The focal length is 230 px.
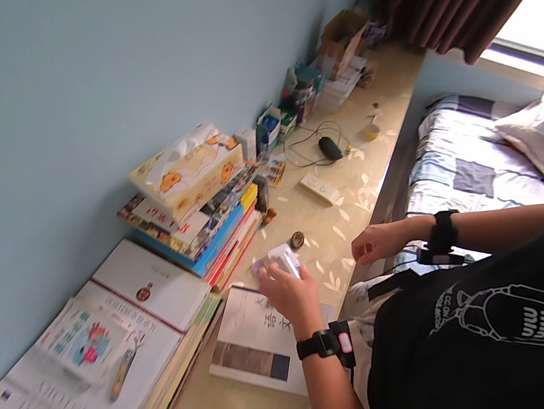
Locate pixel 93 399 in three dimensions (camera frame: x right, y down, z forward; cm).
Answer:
(-23.4, 25.6, 30.7)

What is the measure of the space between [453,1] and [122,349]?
187.7cm

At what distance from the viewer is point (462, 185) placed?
109.5cm

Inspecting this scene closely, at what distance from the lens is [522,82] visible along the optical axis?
1.267 metres

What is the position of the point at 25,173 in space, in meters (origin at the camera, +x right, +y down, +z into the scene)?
(-1.065, -0.133, 1.009)

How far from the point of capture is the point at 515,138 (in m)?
1.182

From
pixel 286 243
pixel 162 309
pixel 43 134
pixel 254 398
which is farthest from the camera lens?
pixel 43 134

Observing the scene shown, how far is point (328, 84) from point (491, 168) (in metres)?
0.952

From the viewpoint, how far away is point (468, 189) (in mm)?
1080

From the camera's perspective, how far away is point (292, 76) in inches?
31.69

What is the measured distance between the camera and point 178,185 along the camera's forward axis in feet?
1.077

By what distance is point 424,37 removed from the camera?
4.439ft

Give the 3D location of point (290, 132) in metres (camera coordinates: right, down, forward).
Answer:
(0.068, -0.264, 0.860)

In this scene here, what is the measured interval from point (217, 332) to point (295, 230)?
0.324 meters

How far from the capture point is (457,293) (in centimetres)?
26.4

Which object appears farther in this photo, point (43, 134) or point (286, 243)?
point (43, 134)

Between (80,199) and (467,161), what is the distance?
1945 mm

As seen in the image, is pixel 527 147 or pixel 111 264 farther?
pixel 527 147

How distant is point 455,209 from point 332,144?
0.646m

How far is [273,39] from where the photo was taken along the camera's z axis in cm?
107.1

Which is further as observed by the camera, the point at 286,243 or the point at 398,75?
the point at 398,75

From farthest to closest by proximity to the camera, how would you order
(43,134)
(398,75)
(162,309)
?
(398,75), (43,134), (162,309)

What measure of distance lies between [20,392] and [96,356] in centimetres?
9.6
